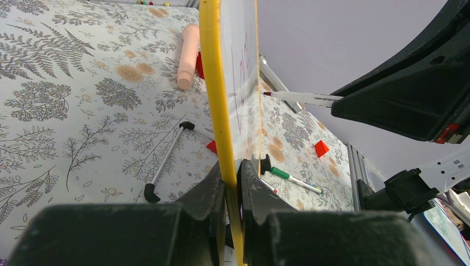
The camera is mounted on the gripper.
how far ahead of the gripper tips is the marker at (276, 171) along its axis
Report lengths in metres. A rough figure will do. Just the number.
0.15

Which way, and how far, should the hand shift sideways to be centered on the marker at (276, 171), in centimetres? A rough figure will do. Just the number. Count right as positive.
8

